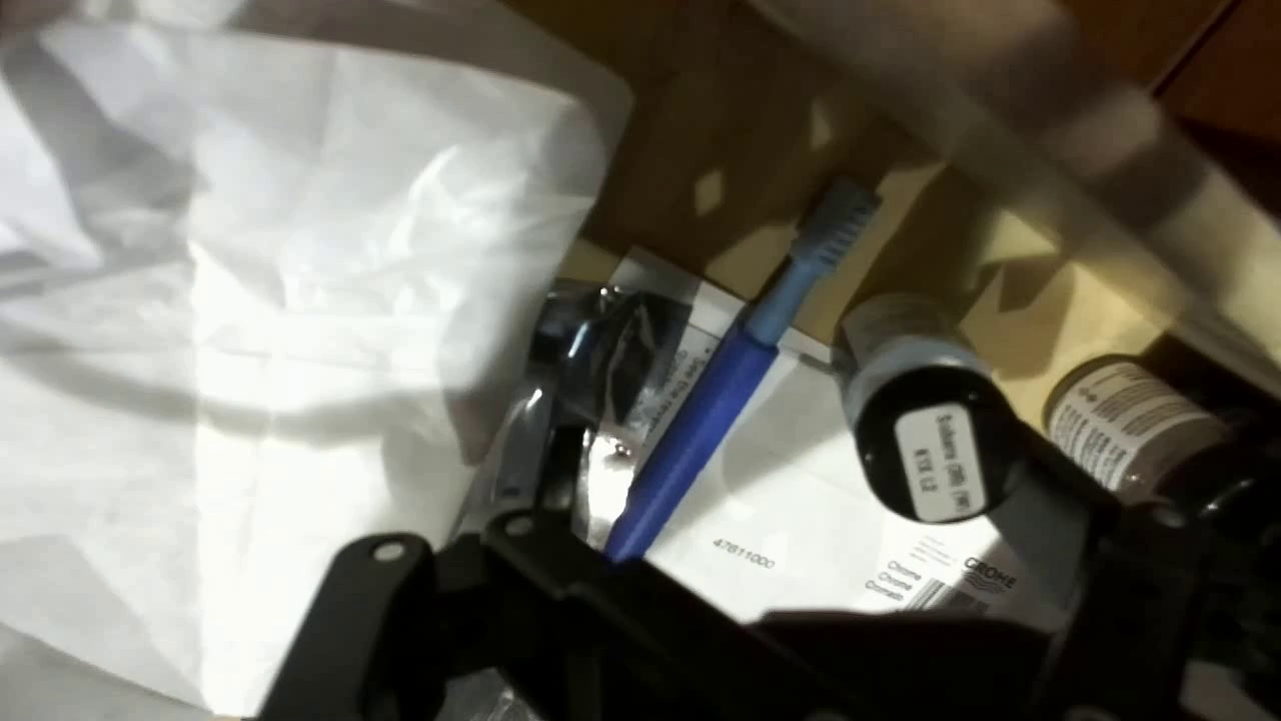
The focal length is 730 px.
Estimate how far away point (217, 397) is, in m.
0.115
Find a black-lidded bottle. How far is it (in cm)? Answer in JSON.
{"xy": [917, 400], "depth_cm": 14.2}
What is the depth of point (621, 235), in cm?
15.4
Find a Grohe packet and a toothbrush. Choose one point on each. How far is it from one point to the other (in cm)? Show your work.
Grohe packet: at (800, 492), depth ≈ 20.1 cm
Toothbrush: at (701, 430), depth ≈ 17.3 cm
Gap across the image ≈ 3.5 cm
Depth gap = 20.1 − 17.3 = 2.8 cm
Straight-line distance = √(gap across the image² + depth gap²) = √(3.5² + 2.8²) = 4.5 cm
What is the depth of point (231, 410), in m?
0.117
